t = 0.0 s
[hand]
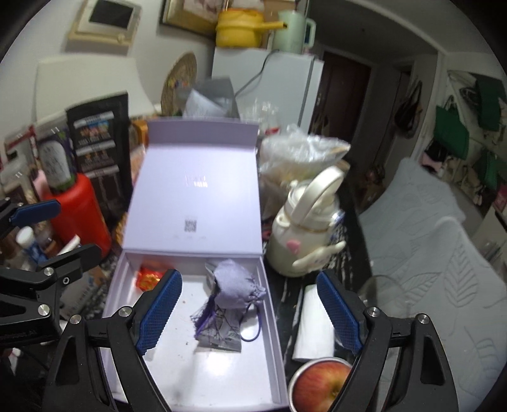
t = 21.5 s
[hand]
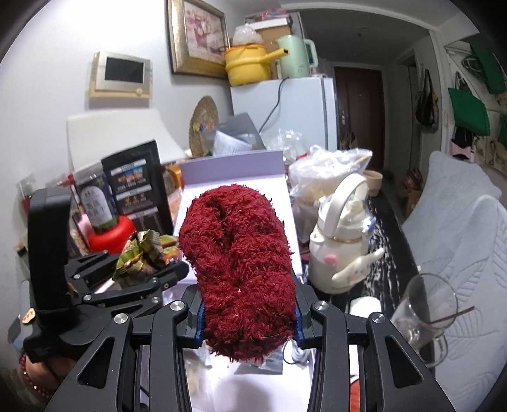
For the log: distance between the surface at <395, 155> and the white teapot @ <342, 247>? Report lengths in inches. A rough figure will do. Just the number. 133
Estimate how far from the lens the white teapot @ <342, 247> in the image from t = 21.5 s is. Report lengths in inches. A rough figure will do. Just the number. 10
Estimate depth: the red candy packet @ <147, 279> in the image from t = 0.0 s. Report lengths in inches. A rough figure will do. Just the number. 10
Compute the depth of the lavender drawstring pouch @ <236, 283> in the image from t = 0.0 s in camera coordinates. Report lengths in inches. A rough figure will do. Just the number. 9
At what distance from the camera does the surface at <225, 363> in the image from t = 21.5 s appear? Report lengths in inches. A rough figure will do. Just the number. 8
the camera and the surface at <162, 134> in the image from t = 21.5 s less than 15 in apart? Nope
